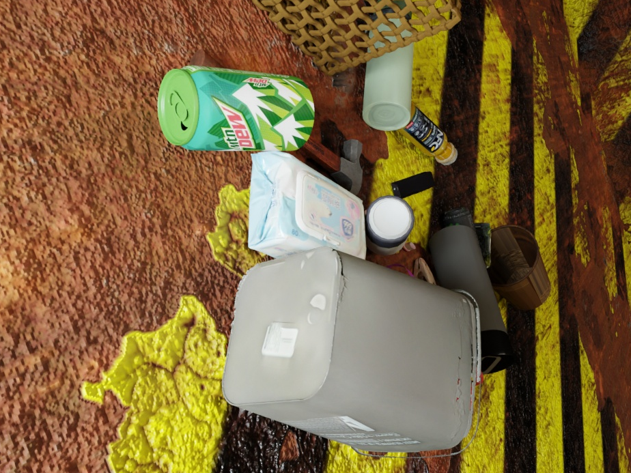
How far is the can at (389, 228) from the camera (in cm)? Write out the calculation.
Edge pixels: (389, 195), (389, 254)
Actual span across the view ≈ 8.2 cm
Span in pixels = 254 - 195 = 59 px
Focal length ≈ 630 px
Depth = focal length * actual span / span in pixels = 630 * 8.2 / 59 = 87.6 cm
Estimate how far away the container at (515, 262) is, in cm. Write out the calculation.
Edge pixels: (502, 226), (529, 310)
Actual span across the view ≈ 18.1 cm
Span in pixels = sqrt((529 - 502)^2 + (310 - 226)^2) = 88 px
Depth = focal length * actual span / span in pixels = 630 * 18.1 / 88 = 129.6 cm
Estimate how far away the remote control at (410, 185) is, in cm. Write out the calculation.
Edge pixels: (392, 191), (433, 178)
Actual span across the view ≈ 7.4 cm
Span in pixels = sqrt((433 - 392)^2 + (191 - 178)^2) = 43 px
Depth = focal length * actual span / span in pixels = 630 * 7.4 / 43 = 108.4 cm
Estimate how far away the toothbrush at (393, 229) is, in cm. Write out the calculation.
Edge pixels: (389, 203), (389, 255)
Actual span across the view ≈ 8.0 cm
Span in pixels = 255 - 203 = 52 px
Depth = focal length * actual span / span in pixels = 630 * 8.0 / 52 = 96.9 cm
